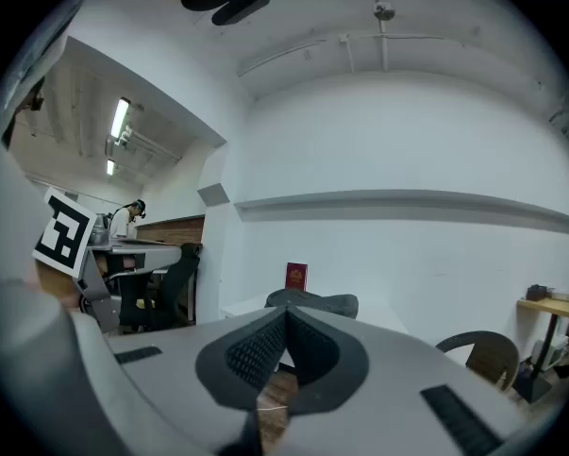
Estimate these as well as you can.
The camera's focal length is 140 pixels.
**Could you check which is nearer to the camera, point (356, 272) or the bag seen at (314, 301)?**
the bag seen at (314, 301)

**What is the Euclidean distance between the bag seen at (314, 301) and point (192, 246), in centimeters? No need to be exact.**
~125 centimeters

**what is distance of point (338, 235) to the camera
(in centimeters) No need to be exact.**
~99 centimeters

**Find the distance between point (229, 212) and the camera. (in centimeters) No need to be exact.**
~128 centimeters

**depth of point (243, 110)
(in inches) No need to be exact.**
~60 inches

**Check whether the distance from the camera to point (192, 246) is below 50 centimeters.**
no

